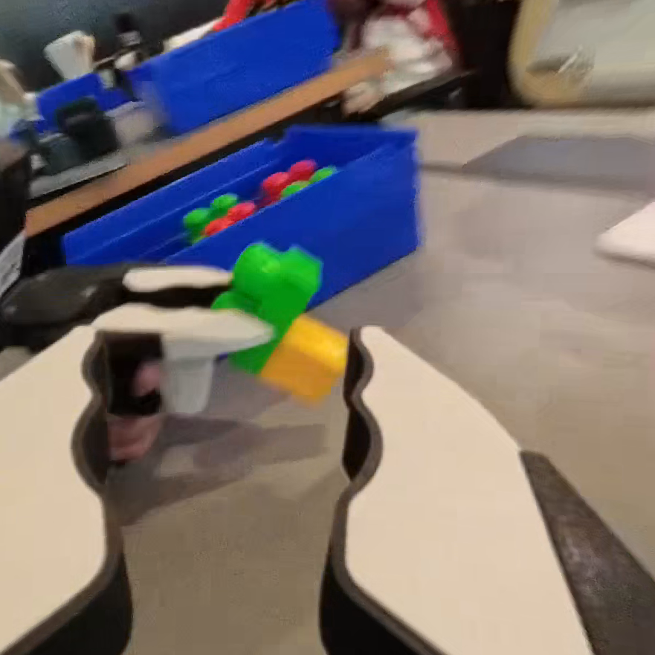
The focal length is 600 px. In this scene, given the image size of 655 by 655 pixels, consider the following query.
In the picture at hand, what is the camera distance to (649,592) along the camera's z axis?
7.5 centimetres

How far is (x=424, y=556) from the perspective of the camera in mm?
75

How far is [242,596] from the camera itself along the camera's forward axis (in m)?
0.28

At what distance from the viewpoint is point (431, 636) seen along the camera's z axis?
6.5cm

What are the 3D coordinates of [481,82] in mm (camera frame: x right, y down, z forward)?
(326, -546, 1502)

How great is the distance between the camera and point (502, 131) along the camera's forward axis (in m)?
0.79

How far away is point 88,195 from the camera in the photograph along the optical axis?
790 mm

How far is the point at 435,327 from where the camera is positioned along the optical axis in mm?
452

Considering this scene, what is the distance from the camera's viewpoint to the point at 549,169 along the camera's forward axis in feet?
2.12

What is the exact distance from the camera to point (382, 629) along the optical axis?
67mm
